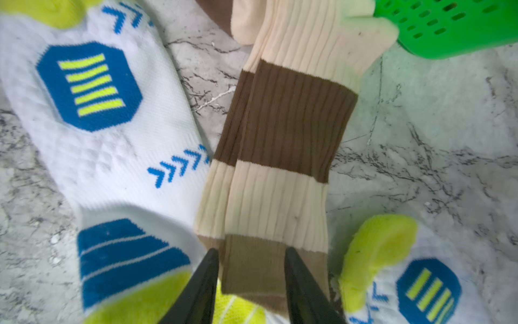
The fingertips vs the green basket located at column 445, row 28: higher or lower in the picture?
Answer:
Lower.
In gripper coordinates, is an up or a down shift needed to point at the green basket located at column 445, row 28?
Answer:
Up.
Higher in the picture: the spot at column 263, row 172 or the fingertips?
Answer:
The spot at column 263, row 172.
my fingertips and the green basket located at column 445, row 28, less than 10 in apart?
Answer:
Yes.
